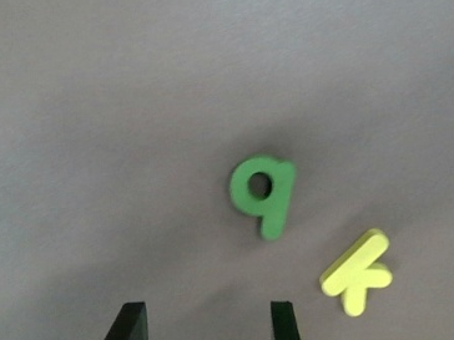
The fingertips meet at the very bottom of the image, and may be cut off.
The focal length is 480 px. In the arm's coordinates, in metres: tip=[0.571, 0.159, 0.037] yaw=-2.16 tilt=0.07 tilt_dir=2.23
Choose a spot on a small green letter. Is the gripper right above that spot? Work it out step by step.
Small green letter: at (268, 207)
Going straight down, the gripper lands at: (215, 270)
Error right in the image ≈ 0.023 m
Error up in the image ≈ 0.031 m
Image right, in the arm's axes = (cos(yaw), sin(yaw)) = (cos(-2.16), sin(-2.16)) = (-0.556, -0.831)
Image up, in the arm's axes = (-sin(yaw), cos(yaw)) = (0.831, -0.556)
Move = error right × image right + error up × image up = 0.023 × (-0.556, -0.831) + 0.031 × (0.831, -0.556) = (0.013, -0.036) m
Target = tip + move = (0.571, 0.159) + (0.013, -0.036) = (0.584, 0.123) m
Length of the move = √(0.013² + (-0.036)²) = 0.038 m
Lined up (within 0.02 m)? 0.038 ≥ 0.02, so no
